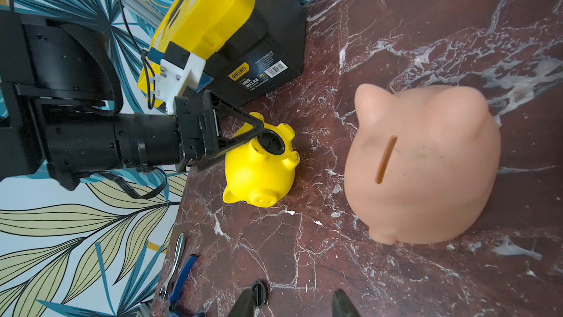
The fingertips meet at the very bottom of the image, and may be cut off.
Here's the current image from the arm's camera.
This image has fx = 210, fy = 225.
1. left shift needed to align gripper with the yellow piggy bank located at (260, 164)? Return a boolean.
true
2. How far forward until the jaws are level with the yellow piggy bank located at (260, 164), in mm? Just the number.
175
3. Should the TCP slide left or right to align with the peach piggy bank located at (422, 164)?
right
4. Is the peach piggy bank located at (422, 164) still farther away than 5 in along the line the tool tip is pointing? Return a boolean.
false
